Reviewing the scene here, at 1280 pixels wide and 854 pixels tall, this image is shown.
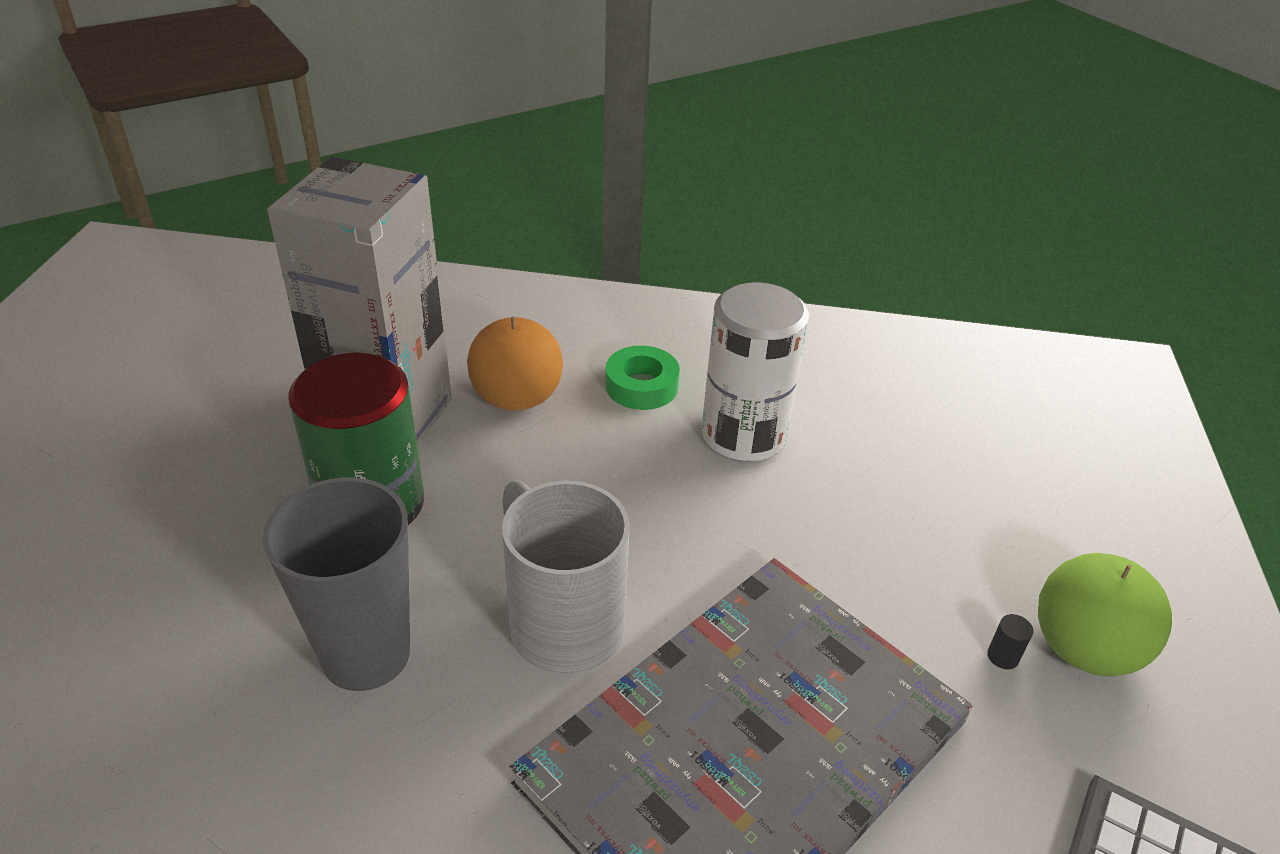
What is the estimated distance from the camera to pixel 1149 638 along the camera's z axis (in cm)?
58.6

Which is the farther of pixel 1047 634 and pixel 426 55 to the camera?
pixel 426 55

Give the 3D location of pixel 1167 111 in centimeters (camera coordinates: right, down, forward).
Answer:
(170.2, -101.8, 325.9)

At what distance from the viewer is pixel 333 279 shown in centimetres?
65.3

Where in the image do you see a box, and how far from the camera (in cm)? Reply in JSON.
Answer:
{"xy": [366, 274], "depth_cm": 64.1}

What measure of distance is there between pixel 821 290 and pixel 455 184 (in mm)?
1035

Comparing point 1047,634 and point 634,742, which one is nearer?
point 634,742

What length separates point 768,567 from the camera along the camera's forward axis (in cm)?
65.9

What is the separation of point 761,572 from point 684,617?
0.190ft

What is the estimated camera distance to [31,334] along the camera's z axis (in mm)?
844

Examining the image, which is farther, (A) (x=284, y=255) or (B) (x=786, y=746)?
(A) (x=284, y=255)

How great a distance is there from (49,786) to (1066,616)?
1.909 feet

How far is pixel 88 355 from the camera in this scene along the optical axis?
0.826m

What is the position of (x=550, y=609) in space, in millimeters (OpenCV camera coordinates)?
(-51, 104, 574)

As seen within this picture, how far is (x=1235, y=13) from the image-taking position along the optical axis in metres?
3.465

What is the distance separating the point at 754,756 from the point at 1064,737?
0.190 metres

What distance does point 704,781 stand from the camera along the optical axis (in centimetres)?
54.4

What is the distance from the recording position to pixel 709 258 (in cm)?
249.1

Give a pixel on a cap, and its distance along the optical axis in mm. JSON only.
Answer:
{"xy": [1010, 641], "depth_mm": 612}
